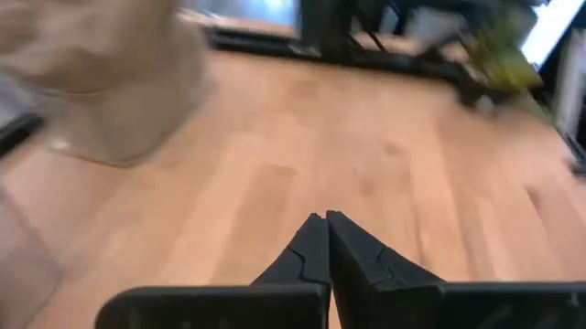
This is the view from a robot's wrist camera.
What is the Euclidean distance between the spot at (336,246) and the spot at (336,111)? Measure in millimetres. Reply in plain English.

As the crow flies, the spot at (336,246) to the spot at (336,111) is 394 mm.

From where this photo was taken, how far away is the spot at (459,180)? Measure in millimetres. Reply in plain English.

The spot at (459,180) lies at roughly 364 mm from the camera.

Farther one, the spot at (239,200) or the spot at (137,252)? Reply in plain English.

Between the spot at (239,200) and the spot at (137,252), the one lying at greater depth is the spot at (239,200).

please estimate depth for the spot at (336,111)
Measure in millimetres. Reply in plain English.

The spot at (336,111) is at a depth of 459 mm.

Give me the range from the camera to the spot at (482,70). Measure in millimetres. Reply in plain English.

The spot at (482,70) lies at roughly 444 mm from the camera.

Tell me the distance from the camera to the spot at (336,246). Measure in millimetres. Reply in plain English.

The camera sees the spot at (336,246) at a depth of 84 mm.

